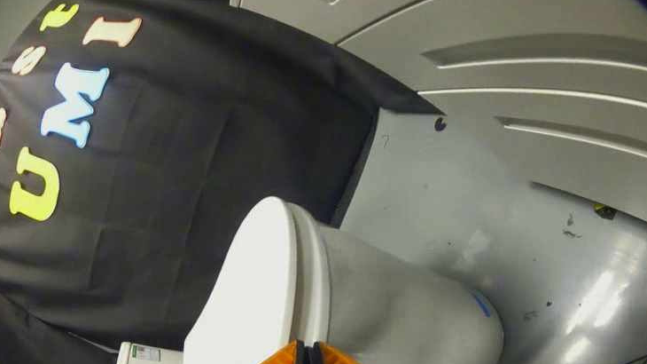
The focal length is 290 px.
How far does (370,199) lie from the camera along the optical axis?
86.8 cm

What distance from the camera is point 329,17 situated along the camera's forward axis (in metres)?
0.198

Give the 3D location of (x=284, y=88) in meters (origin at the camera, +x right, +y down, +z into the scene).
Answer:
(-0.130, -0.372, 0.946)

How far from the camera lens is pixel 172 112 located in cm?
85.0

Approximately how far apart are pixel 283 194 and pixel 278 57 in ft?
1.846

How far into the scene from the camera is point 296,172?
97.2 cm

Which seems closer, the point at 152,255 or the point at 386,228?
the point at 386,228

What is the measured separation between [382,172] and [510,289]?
1.822ft

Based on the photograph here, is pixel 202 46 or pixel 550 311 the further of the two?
pixel 202 46

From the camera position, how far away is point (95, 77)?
0.761 m

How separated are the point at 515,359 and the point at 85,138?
1.341 meters

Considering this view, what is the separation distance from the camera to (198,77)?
86.6cm

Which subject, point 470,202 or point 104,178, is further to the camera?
point 104,178

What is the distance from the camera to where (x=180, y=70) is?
2.774ft

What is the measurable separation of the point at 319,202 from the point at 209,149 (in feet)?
1.398

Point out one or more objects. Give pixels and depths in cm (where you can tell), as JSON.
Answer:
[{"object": "bowl", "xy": [412, 318]}, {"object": "grey glossy floor", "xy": [518, 265], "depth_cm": 38.0}]

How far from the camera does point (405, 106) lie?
888 mm

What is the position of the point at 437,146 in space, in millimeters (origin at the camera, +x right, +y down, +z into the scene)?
(283, -107, 685)
